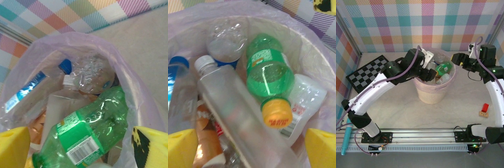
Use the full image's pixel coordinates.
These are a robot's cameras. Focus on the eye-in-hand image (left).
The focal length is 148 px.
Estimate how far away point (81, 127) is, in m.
0.159
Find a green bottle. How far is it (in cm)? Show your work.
Pixel: (91, 134)
Edge pixels: (69, 115), (99, 157)
Apparent span = sqrt((99 - 69)^2 + (157 - 115)^2) = 52 px
Actual span: about 5.6 cm
Distance from the camera = focal length * actual span / apparent span = 148 * 5.6 / 52 = 15.9 cm
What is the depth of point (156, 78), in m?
0.423
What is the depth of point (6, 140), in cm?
7.2
